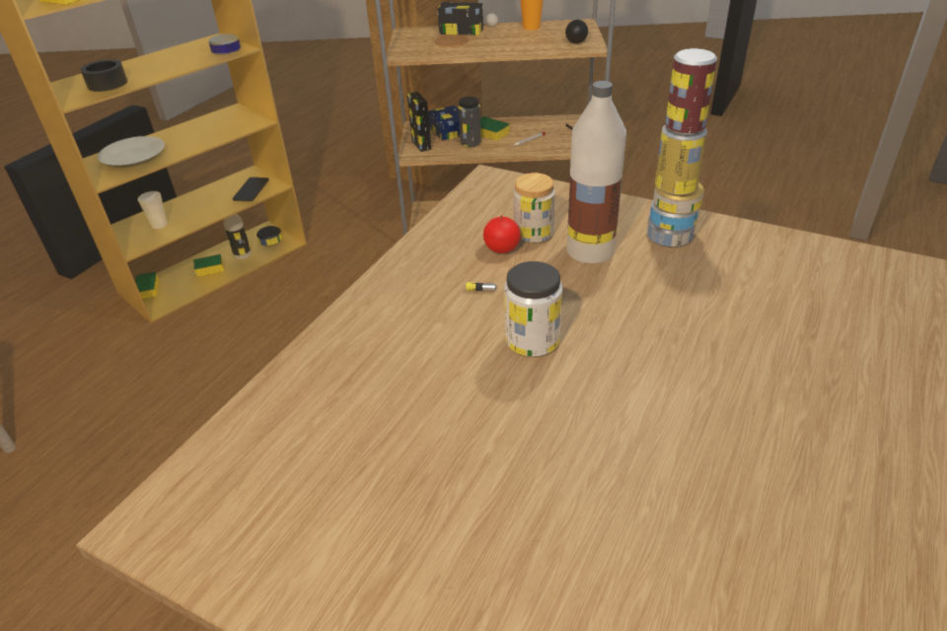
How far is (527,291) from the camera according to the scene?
3.350 ft

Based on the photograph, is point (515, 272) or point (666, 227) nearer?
point (515, 272)

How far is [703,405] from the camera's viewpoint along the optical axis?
1006 mm

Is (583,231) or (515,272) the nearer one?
(515,272)

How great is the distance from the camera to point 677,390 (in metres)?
1.03

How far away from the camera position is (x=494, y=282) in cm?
125.3

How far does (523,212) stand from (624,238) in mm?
202

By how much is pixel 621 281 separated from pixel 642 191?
1.56 m

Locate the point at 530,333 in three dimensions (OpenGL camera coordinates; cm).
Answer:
(8.4, -2.7, -106.4)

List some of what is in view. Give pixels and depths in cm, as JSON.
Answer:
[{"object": "jar", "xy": [535, 207], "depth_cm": 128.8}]

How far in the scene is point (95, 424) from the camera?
188.1cm

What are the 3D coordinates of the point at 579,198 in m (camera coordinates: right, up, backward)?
(0.180, 0.199, -1.215)

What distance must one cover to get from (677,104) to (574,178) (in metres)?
0.20

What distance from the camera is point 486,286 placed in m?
1.22

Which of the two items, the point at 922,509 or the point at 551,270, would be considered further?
the point at 551,270

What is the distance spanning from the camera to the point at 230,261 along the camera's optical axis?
243.9 centimetres

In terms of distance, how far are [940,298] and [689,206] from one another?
0.43m

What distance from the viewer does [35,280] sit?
2.41 m
